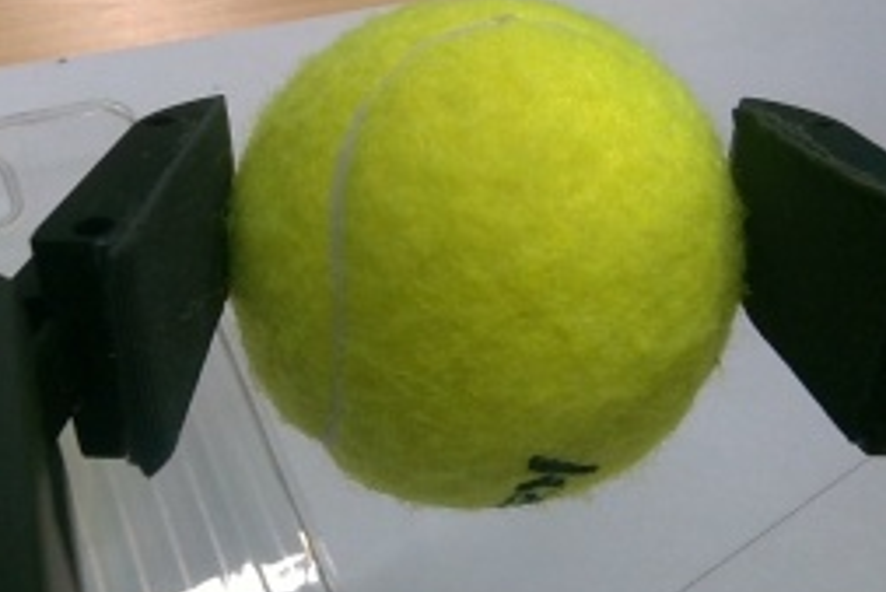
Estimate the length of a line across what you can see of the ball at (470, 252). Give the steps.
True size: about 6.4 cm
Opposite edges: (236, 252), (740, 252)
Apparent size = 740 - 236 = 504 px
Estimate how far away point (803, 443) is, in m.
0.280
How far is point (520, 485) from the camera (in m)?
0.091
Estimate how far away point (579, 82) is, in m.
0.086
